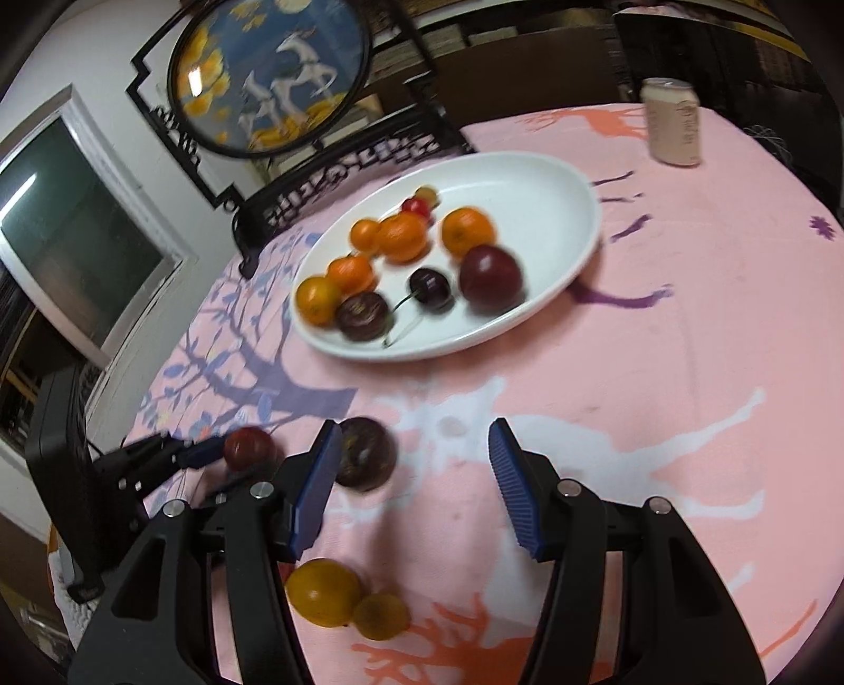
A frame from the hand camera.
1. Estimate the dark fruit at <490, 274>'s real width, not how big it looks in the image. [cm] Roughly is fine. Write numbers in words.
Four centimetres
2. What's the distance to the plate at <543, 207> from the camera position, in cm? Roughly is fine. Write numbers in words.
Twenty-three centimetres
